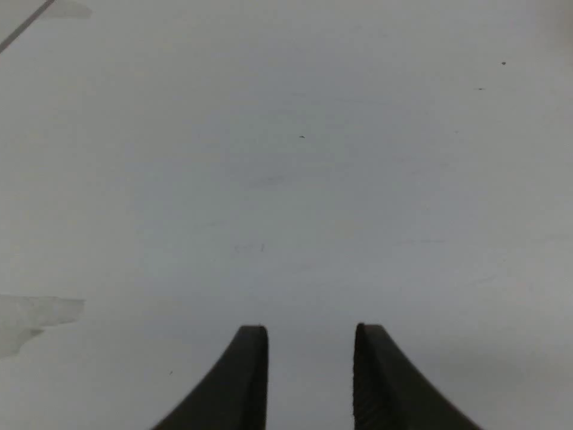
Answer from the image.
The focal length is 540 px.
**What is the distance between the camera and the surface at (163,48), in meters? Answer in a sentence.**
The surface at (163,48) appears at a camera distance of 0.452 meters.

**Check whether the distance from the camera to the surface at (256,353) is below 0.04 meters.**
nope

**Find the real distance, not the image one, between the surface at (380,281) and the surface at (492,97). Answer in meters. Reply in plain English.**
Straight-line distance, the surface at (380,281) to the surface at (492,97): 0.195 meters.

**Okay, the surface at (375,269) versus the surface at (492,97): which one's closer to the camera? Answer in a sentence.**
For the surface at (375,269) versus the surface at (492,97), closer to the camera is the surface at (375,269).

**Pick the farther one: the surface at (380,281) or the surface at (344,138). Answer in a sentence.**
Between the surface at (380,281) and the surface at (344,138), the more distant from the lens is the surface at (344,138).

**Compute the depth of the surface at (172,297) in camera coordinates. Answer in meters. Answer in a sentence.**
Measured from the camera, the surface at (172,297) is 0.264 meters away.

